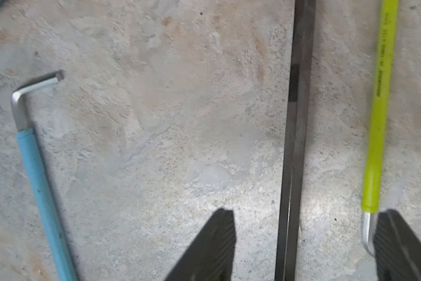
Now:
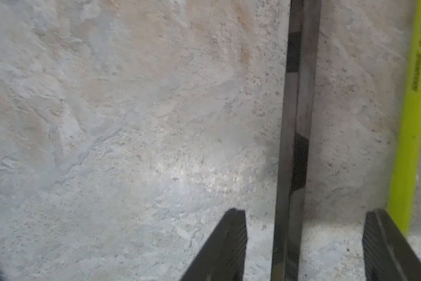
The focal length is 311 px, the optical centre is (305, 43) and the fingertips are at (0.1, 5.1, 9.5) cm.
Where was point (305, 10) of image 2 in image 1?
[302, 42]
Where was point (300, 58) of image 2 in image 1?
[298, 84]
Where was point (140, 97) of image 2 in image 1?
[185, 103]
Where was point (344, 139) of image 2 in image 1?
[331, 134]
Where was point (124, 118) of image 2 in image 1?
[172, 119]
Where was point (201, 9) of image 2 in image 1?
[231, 40]
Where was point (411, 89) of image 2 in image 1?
[376, 96]
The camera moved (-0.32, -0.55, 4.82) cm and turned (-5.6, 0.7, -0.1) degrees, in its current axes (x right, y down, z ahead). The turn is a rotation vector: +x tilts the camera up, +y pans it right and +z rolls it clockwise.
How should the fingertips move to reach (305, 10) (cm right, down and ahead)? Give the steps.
In image 1: (302, 42)
Lens distortion: small
Corrected for the turn = (302, 42) rotated by (5.6, -0.7, 0.1) degrees = (298, 11)
Shift in x = 298 - 305 = -7 px, too small to triangulate
Estimated depth ~ 10.2 cm
Right of the camera = (x - centre x) * depth / focal length = (305 - 305) * 10.2 / 311 = 0.0 cm
Down from the camera = (y - centre y) * depth / focal length = (10 - 43) * 10.2 / 311 = -1.1 cm
Offset = (right, down, depth) - fingertips = (0.0, -1.1, 10.2) - (0.1, 5.1, 9.5) = (-0.1, -6.2, 0.7) cm
Between the fingers? no
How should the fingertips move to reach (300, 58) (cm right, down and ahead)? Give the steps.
In image 1: (298, 84)
Lens distortion: small, but non-square pixels can throw off triangulation
Estimated depth ~ 10.4 cm
Right of the camera = (x - centre x) * depth / focal length = (300 - 305) * 10.4 / 311 = -0.2 cm
Down from the camera = (y - centre y) * depth / focal length = (58 - 43) * 10.4 / 311 = 0.5 cm
Offset = (right, down, depth) - fingertips = (-0.2, 0.5, 10.4) - (0.1, 5.1, 9.5) = (-0.3, -4.6, 0.9) cm
Between the fingers? no
